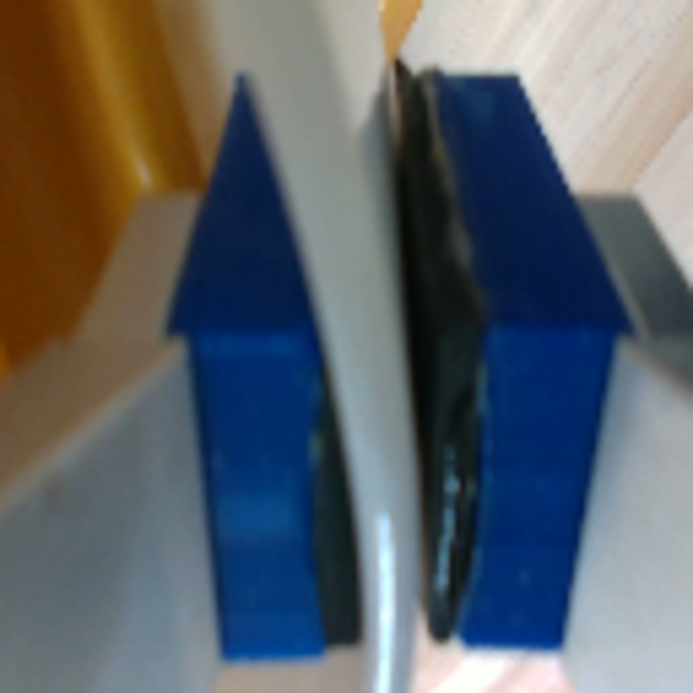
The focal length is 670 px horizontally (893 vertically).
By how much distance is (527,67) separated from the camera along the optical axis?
0.352m

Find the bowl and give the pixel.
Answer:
(365, 408)

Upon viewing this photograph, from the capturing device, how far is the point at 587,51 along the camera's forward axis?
1.139 ft
